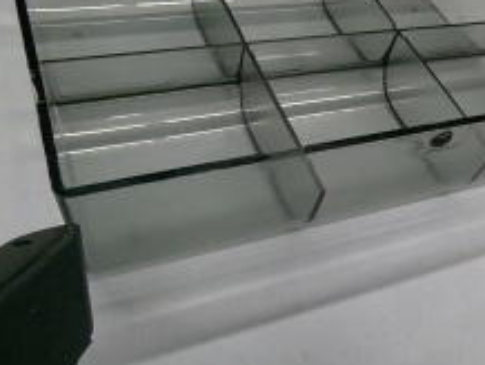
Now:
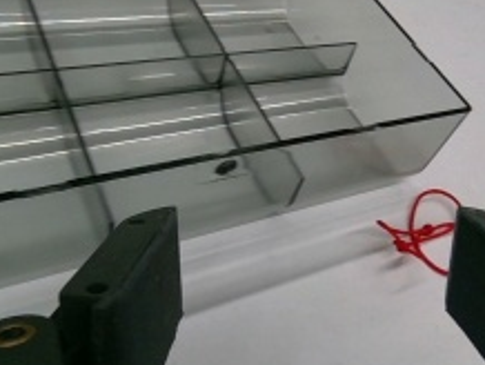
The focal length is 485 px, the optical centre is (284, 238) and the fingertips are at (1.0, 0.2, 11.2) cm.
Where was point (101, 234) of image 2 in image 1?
[286, 208]
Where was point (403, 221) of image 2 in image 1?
out of view
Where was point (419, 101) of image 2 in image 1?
out of view
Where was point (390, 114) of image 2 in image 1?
out of view
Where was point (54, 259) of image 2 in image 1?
[246, 229]
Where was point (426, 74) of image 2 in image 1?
out of view
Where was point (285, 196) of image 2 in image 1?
[467, 174]
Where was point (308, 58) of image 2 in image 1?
[460, 37]
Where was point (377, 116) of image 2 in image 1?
out of view
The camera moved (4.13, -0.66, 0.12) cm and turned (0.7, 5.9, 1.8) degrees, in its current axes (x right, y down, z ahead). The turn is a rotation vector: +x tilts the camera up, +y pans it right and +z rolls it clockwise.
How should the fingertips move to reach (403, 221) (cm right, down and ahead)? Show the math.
In image 1: out of view, so can't triangulate
Depth by eye ~ 18.7 cm
Right of the camera = (x - centre x) * depth / focal length = (403 - 284) * 18.7 / 485 = 4.6 cm
Down from the camera = (y - centre y) * depth / focal length = (221 - 238) * 18.7 / 485 = -0.7 cm
From the fingertips = (right, down, depth) - fingertips = (4.6, -0.7, 18.7) - (1.0, 0.2, 11.2) = (3.6, -0.9, 7.5) cm
Is that point where the fingertips would close? no
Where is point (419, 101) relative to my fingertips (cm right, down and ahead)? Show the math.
In image 1: out of view, so can't triangulate
Depth by eye ~ 17.9 cm
Right of the camera = (x - centre x) * depth / focal length = (419 - 284) * 17.9 / 485 = 5.0 cm
Down from the camera = (y - centre y) * depth / focal length = (101 - 238) * 17.9 / 485 = -5.1 cm
From the fingertips = (right, down, depth) - fingertips = (5.0, -5.1, 17.9) - (1.0, 0.2, 11.2) = (4.0, -5.3, 6.7) cm
Is that point where the fingertips would close? no
